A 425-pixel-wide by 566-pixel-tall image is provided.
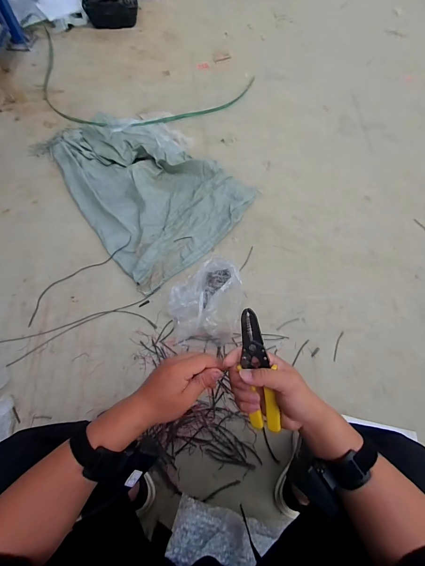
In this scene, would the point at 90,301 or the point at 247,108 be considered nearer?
the point at 90,301

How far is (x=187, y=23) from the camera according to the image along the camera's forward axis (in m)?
1.778

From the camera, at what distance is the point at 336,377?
90.8 cm

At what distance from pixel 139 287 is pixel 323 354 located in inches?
25.93

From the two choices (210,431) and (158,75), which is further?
(158,75)

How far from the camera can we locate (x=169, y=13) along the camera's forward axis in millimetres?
1812

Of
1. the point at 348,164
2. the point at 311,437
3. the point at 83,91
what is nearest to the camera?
the point at 311,437

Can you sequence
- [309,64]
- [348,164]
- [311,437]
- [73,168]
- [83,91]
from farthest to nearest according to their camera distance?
[309,64] → [83,91] → [348,164] → [73,168] → [311,437]

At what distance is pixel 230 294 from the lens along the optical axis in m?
0.956

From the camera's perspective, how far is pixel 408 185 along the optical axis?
1.265 metres

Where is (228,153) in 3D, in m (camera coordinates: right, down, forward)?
(0.074, -0.590, 1.288)

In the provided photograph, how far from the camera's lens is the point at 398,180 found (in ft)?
4.180

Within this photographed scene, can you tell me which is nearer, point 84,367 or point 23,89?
point 84,367

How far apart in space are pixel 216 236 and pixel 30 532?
941mm

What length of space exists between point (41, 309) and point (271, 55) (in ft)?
5.900

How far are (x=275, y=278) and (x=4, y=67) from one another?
1788 mm

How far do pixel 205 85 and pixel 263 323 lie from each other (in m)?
1.323

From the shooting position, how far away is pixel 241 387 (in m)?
0.361

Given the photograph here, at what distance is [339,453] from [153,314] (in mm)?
710

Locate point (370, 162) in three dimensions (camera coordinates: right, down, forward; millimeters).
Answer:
(737, -564, 1322)

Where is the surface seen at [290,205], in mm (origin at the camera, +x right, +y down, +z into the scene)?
(331, -329, 1195)

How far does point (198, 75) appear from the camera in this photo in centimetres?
153.2

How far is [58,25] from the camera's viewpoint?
1678mm
